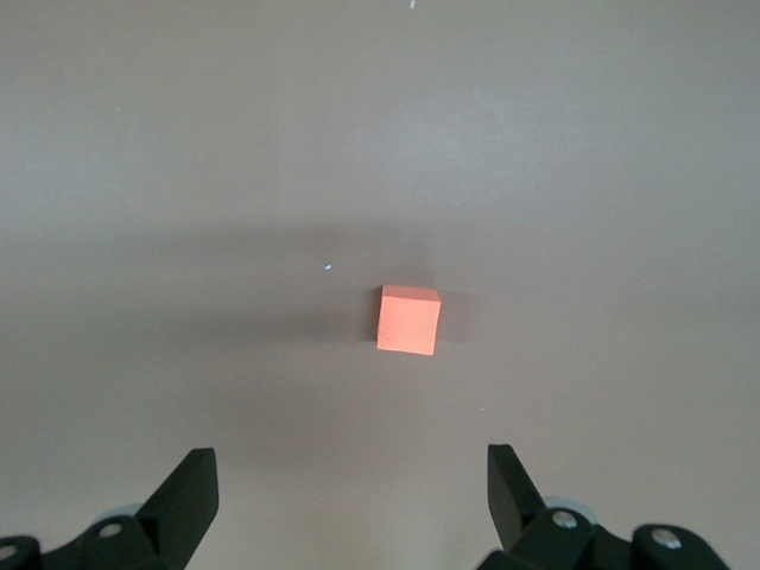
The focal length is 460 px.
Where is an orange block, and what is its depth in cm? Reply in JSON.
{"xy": [409, 321], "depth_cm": 49.5}
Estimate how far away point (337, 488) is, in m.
0.61
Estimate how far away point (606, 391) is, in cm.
57.2
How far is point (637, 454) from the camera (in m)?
0.59
